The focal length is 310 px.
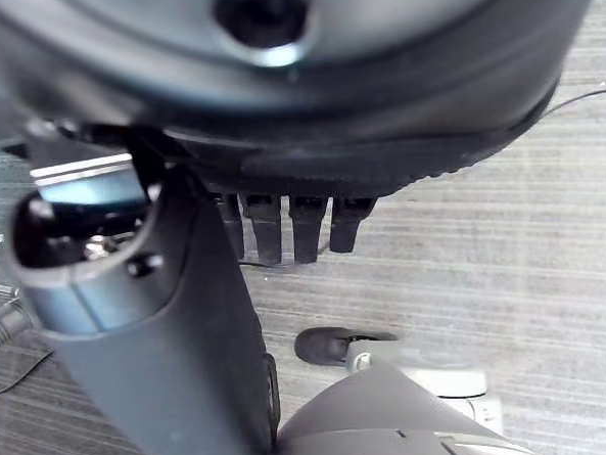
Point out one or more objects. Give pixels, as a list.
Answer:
- floor [503, 222]

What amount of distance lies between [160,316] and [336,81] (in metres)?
0.05

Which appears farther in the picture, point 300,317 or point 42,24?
point 300,317

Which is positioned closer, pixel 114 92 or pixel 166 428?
pixel 114 92

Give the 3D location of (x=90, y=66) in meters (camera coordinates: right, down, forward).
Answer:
(-0.030, -0.023, 0.044)

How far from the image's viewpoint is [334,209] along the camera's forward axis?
0.440ft

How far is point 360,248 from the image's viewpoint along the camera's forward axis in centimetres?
63.0

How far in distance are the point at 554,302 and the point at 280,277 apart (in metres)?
0.50

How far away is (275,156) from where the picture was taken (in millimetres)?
63

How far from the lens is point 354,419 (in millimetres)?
158

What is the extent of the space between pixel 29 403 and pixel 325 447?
1083 mm

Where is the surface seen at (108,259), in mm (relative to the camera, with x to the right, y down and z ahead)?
(-31, 5, 49)

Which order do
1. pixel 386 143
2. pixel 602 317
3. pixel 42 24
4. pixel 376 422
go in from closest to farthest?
pixel 42 24 < pixel 386 143 < pixel 376 422 < pixel 602 317

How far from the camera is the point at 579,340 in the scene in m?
0.51

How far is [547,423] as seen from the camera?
0.50 m

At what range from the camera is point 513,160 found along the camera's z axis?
576 mm

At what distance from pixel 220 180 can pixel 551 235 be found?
0.65 meters

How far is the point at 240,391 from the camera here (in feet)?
0.25
